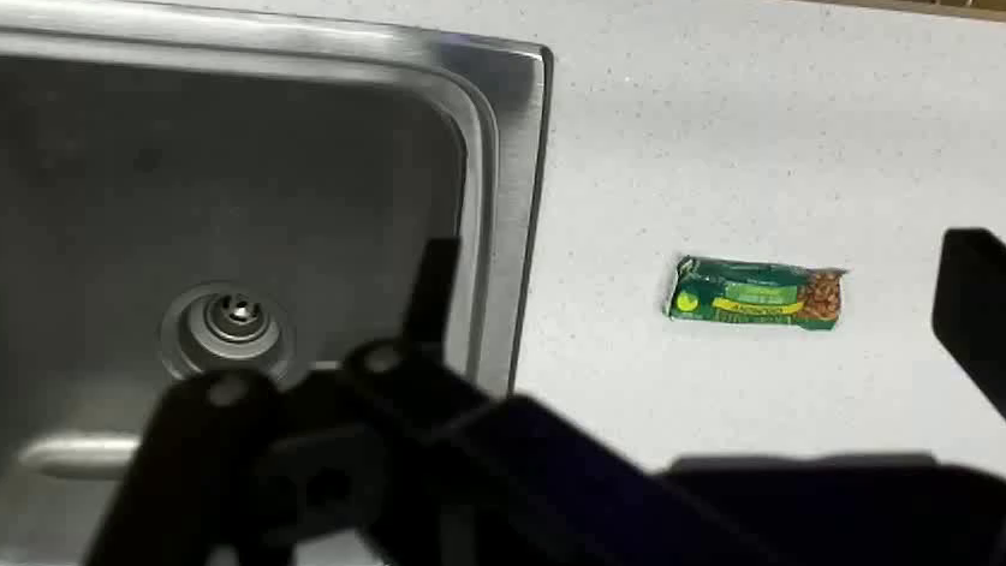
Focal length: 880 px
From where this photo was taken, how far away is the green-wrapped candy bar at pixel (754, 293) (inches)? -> 23.8in
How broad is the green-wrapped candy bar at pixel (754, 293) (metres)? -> 0.042m
